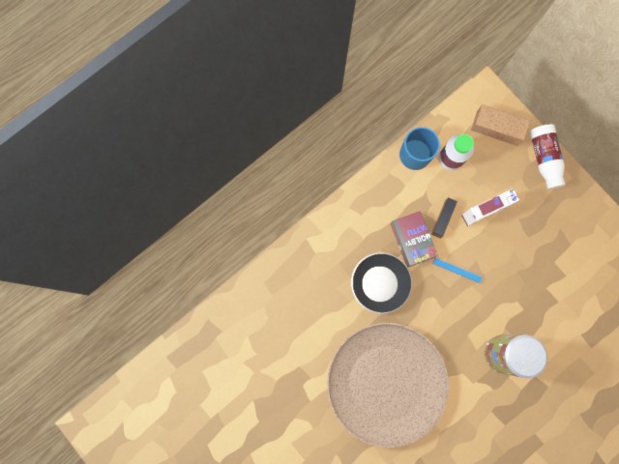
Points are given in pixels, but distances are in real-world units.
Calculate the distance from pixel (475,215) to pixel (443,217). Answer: 61 millimetres
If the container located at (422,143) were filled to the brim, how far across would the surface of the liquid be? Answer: 55 millimetres
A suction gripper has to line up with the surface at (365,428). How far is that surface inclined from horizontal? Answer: 29°
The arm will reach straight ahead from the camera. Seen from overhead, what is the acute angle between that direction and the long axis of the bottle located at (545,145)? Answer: 14°
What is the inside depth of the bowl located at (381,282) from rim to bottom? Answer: 25 millimetres
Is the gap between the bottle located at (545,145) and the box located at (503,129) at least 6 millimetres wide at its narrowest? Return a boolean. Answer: true
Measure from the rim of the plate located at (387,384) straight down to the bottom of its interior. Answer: 23 millimetres
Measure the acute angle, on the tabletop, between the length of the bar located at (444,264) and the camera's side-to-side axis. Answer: 23°
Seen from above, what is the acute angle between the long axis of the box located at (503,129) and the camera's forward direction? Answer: 74°
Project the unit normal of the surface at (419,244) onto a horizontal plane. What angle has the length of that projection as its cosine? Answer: 90°
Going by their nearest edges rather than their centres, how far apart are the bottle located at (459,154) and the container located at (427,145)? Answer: 12 millimetres
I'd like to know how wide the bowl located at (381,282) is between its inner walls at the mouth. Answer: 101 millimetres
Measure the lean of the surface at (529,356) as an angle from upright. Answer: 90°
